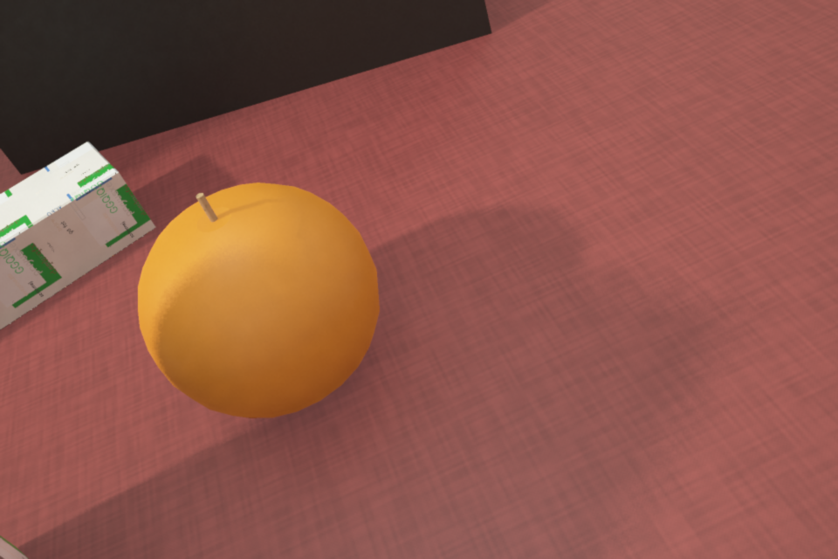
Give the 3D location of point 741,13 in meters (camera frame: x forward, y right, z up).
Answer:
(0.389, 0.162, 0.134)

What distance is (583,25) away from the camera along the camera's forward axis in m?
0.42

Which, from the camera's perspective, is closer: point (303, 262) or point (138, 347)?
point (303, 262)

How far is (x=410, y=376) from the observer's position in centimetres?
28.3

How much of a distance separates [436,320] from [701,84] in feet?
0.57

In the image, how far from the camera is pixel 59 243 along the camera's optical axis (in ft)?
1.21

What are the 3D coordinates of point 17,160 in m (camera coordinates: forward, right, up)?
(0.470, -0.245, 0.073)

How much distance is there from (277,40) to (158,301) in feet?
0.78

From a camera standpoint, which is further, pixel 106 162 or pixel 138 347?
pixel 106 162

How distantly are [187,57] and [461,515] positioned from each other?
1.031 feet

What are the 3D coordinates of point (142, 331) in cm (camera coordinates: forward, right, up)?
(25.6, -9.1, -1.7)

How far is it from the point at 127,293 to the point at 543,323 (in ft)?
0.66

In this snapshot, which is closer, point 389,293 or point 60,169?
point 389,293

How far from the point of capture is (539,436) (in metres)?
0.25

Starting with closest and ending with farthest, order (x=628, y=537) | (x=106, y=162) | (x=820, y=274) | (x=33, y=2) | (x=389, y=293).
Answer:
(x=628, y=537) < (x=820, y=274) < (x=389, y=293) < (x=106, y=162) < (x=33, y=2)

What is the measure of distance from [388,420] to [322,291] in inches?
2.27

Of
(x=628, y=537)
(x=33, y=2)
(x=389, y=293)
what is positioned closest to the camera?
(x=628, y=537)

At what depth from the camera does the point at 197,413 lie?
0.30m

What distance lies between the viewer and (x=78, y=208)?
0.37m

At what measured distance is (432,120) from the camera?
39.7 centimetres

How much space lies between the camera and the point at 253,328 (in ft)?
0.77

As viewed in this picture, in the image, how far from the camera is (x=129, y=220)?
38.5cm
